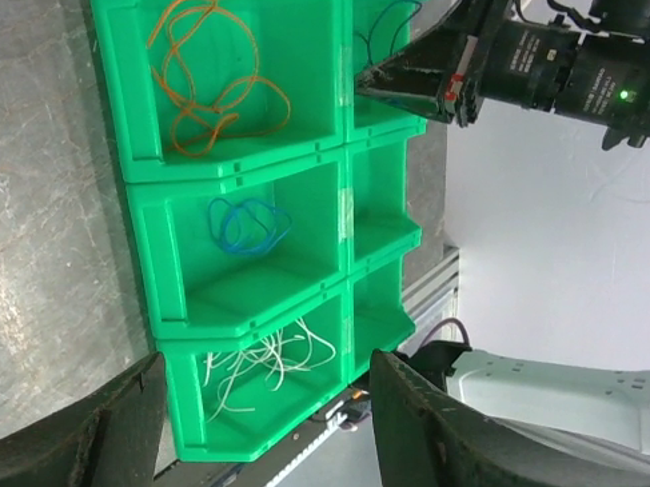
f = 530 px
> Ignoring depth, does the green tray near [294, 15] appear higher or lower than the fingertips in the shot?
higher
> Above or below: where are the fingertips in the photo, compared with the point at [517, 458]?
above
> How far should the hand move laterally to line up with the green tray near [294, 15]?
2.1 centimetres right
